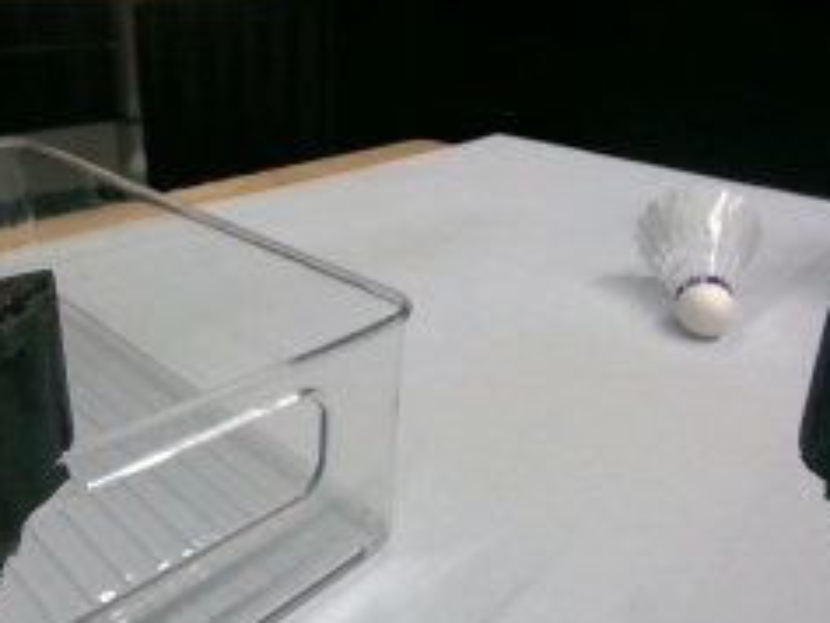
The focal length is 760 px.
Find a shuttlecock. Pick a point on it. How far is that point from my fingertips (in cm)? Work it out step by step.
Where the fingertips would meet: pixel (429, 327), depth: about 11.4 cm
Shuttlecock: pixel (695, 232), depth: about 38.6 cm
Forward = object depth - fingertip depth = 38.6 - 11.4 = 27.2 cm
Right of the fingertips: about 15.9 cm
Down from the fingertips: about -3.0 cm
Total distance = sqrt(forward^2 + right^2 + down^2) = sqrt(27.2^2 + 15.9^2 + (-3.0)^2) = 31.6 cm
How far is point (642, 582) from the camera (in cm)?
21.6
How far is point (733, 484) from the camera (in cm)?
26.0
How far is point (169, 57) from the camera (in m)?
2.392
